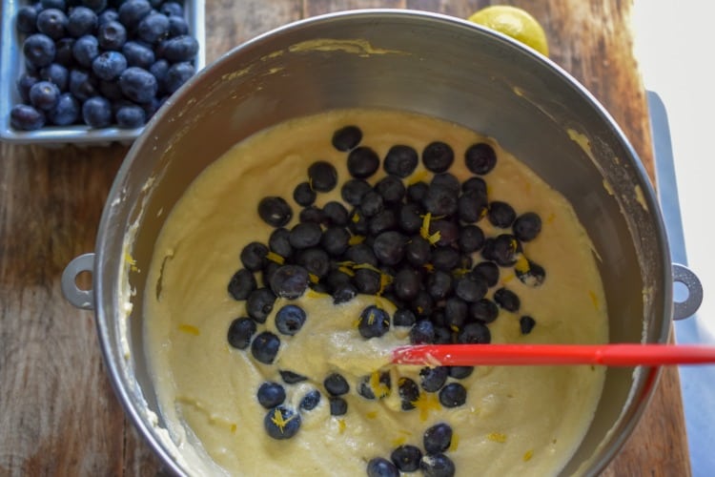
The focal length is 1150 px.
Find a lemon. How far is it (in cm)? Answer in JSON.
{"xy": [513, 25], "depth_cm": 83.7}
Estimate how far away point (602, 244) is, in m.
0.821
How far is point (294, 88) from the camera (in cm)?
81.4
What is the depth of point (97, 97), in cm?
83.9
